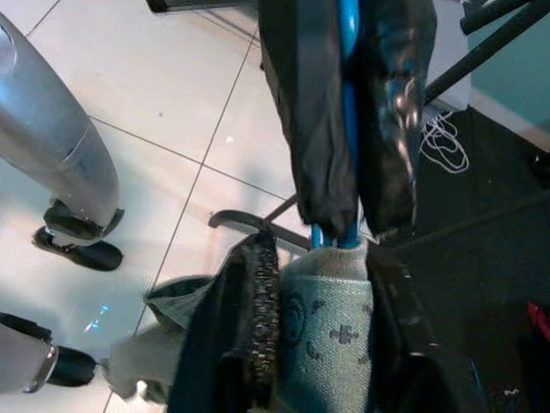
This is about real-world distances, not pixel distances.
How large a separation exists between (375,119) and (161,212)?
2.994ft

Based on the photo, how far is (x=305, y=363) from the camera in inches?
2.83

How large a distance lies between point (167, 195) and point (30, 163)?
59.7cm

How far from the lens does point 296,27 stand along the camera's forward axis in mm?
69

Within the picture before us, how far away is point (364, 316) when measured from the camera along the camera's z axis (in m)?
0.074

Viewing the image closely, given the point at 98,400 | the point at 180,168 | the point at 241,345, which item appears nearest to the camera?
the point at 241,345

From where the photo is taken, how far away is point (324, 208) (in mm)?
72

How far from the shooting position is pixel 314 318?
0.073m

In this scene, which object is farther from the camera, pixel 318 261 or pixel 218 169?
pixel 218 169

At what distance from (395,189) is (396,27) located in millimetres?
35

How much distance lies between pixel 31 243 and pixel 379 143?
0.916 m

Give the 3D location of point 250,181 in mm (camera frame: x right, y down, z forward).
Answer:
(-75, -67, 1043)

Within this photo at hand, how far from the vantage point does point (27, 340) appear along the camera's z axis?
1.451 ft

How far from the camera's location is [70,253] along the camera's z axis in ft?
2.536

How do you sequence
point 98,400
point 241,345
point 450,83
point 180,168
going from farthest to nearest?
point 180,168
point 98,400
point 450,83
point 241,345

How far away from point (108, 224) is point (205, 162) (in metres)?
0.498

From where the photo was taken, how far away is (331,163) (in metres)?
0.067

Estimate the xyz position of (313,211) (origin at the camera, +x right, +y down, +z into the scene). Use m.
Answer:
(0.008, 0.002, 0.073)

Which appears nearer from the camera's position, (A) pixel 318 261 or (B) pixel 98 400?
(A) pixel 318 261

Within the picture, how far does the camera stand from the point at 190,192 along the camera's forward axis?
970 mm

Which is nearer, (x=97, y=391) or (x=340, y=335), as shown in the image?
(x=340, y=335)

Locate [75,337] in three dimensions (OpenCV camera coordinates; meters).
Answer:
(-0.441, 0.295, 0.756)
